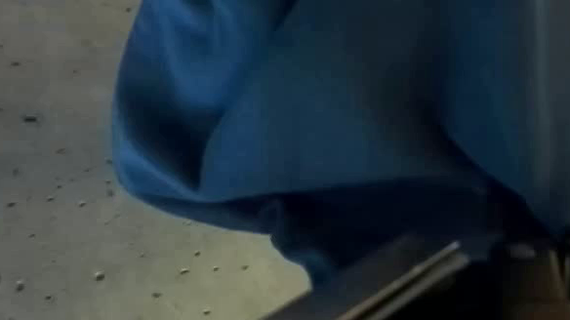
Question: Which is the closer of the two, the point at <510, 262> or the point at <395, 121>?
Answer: Depth-wise, of the point at <510, 262> and the point at <395, 121>, the nearer is the point at <510, 262>.

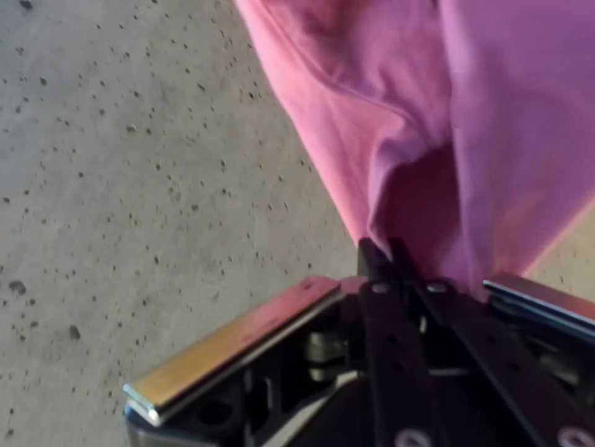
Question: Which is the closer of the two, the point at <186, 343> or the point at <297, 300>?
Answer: Depth-wise, of the point at <186, 343> and the point at <297, 300>, the nearer is the point at <297, 300>.

